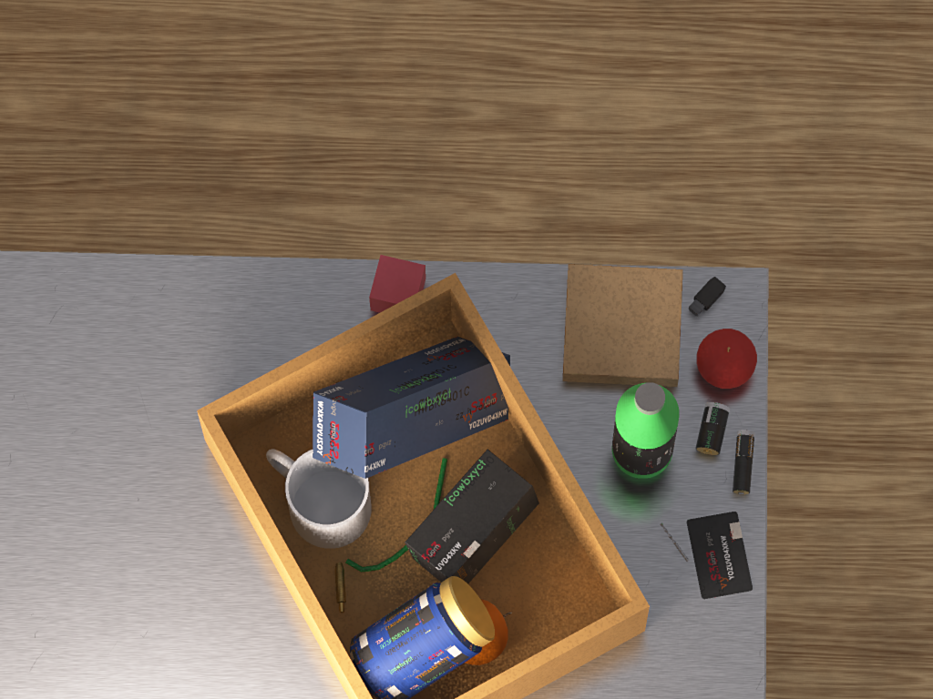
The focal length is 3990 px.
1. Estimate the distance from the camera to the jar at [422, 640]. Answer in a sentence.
Along the camera's viewing axis, the jar at [422, 640] is 3.96m out.
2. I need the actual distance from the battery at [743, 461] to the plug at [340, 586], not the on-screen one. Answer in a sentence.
The direct distance between the battery at [743, 461] and the plug at [340, 586] works out to 0.44m.
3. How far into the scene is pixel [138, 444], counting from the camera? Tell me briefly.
From the lens, pixel [138, 444] is about 4.16m away.
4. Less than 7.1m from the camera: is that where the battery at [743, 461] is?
yes
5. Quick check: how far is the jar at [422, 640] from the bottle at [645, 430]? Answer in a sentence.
In the real scene, the jar at [422, 640] and the bottle at [645, 430] are separated by 0.31m, point to point.
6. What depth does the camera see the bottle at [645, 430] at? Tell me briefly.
The bottle at [645, 430] is at a depth of 4.00m.
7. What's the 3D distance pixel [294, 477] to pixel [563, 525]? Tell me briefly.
Measured in 3D, the distance from pixel [294, 477] to pixel [563, 525] is 0.29m.
